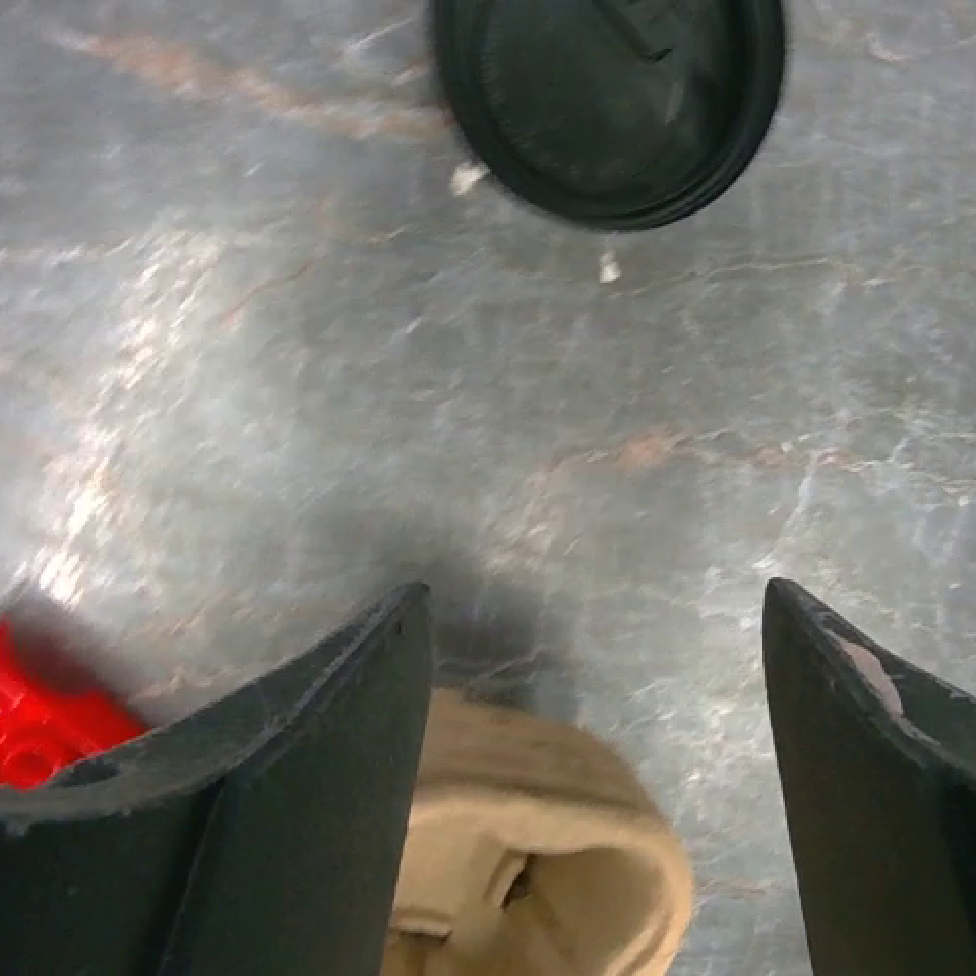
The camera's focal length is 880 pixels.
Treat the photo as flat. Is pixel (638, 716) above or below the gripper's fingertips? below
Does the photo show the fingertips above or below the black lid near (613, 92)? below
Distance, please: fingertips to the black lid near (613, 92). approx. 15.5 cm
